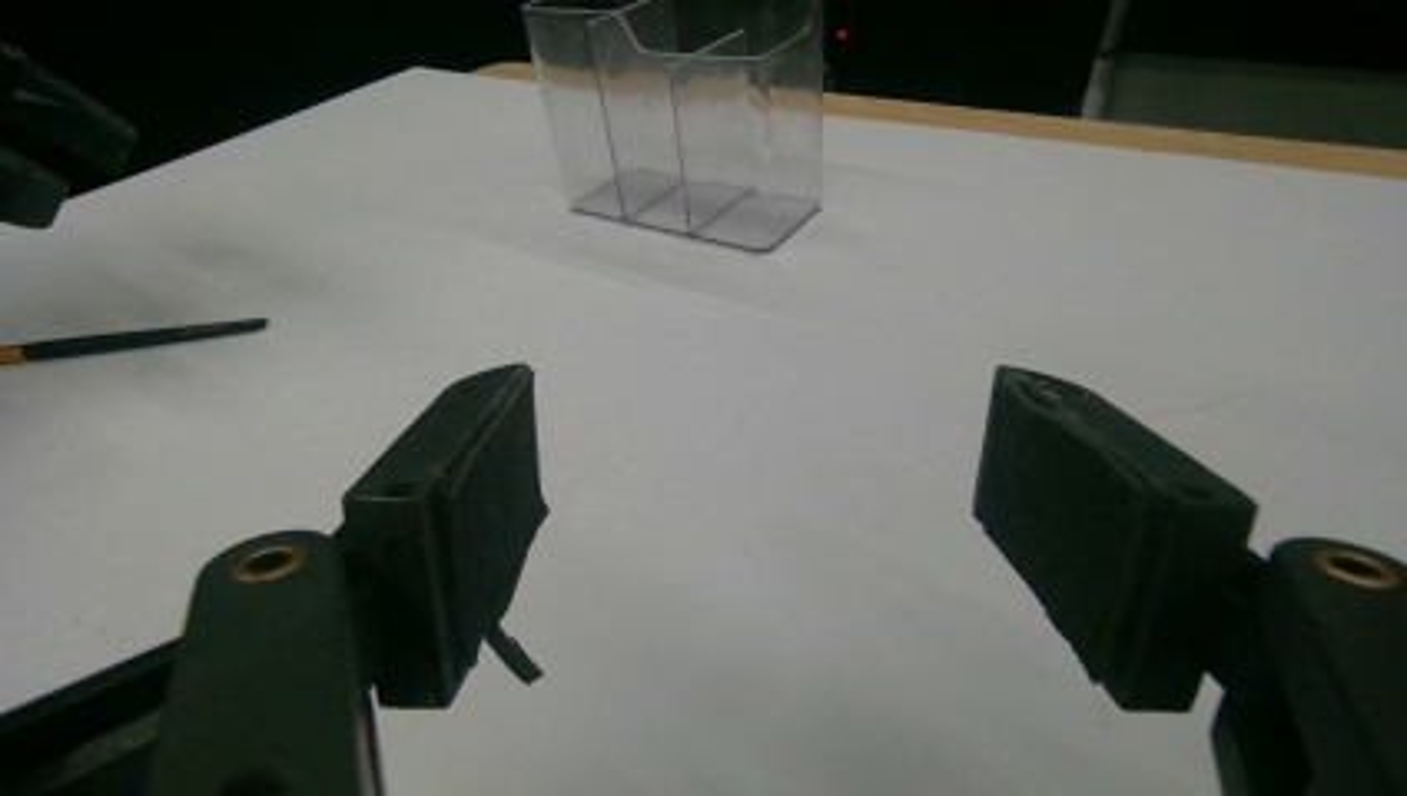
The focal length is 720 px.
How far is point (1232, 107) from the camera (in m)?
1.331
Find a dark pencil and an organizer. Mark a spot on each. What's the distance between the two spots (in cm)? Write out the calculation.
Dark pencil: at (74, 346), depth ≈ 32.7 cm
Organizer: at (681, 81), depth ≈ 29.9 cm
Offset across the image ≈ 29.9 cm
Depth offset = 32.7 − 29.9 = 2.8 cm
Straight-line distance = √(offset across the image² + depth offset²) = √(29.9² + 2.8²) = 30.0 cm
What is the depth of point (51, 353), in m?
0.327
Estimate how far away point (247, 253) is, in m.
0.394
